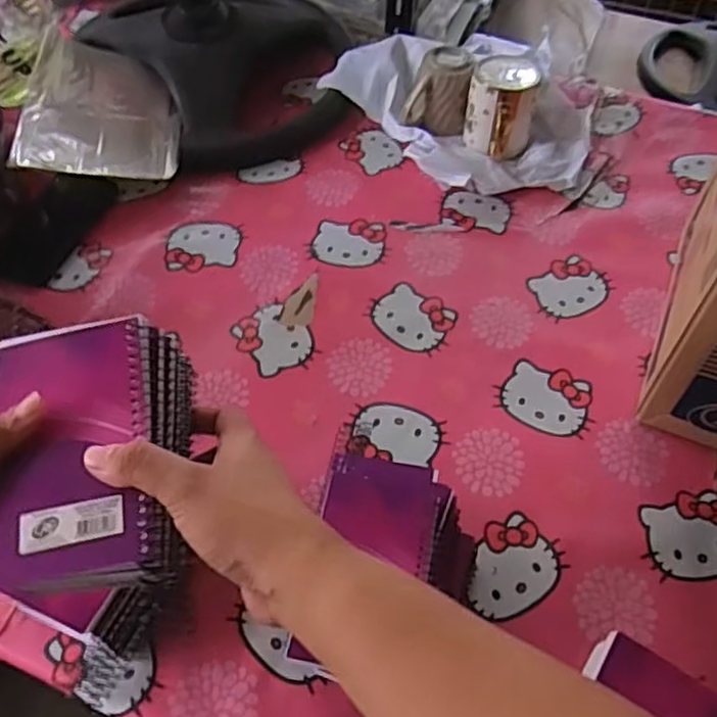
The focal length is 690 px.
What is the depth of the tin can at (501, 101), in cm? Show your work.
Opposite edges: (511, 55), (489, 157)
Physical size ≈ 12.4 cm
Apparent size = √((511 − 489)² + (157 − 55)²) = 104 px
Depth = focal length × physical size ÷ apparent size = 690 × 12.4 ÷ 104 = 82.3 cm
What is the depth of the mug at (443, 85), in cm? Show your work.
Opposite edges: (451, 46), (433, 135)
Physical size ≈ 11.4 cm
Apparent size = √((451 − 433)² + (135 − 46)²) = 91 px
Depth = focal length × physical size ÷ apparent size = 690 × 11.4 ÷ 91 = 86.4 cm
